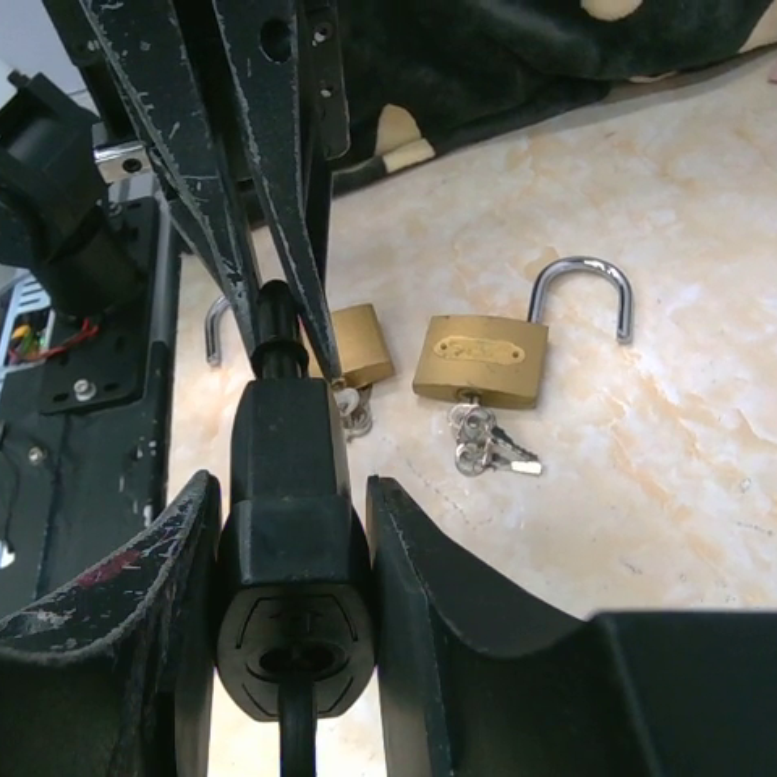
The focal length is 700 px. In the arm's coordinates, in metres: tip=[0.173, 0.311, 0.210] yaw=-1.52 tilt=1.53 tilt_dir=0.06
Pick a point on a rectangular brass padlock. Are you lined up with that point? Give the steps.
Rectangular brass padlock: at (366, 360)
Going straight down, the gripper lands at: (307, 489)
Gap right in the image ≈ -0.006 m (measured in the arm's xy plane; from this camera angle, the point appears right of the landing spot)
Gap up in the image ≈ 0.184 m
Image right, in the arm's axes = (cos(yaw), sin(yaw)) = (cos(-1.52), sin(-1.52)) = (0.051, -0.999)
Image up, in the arm's axes = (-sin(yaw), cos(yaw)) = (0.999, 0.051)
Move = gap right × image right + gap up × image up = -0.006 × (0.051, -0.999) + 0.184 × (0.999, 0.051) = (0.184, 0.015) m
New position = tip + move = (0.173, 0.311) + (0.184, 0.015) = (0.357, 0.326) m
Length of the move = √(0.184² + 0.015²) = 0.185 m
Lined up (within 0.02 m)? 0.185 ≥ 0.02, so no
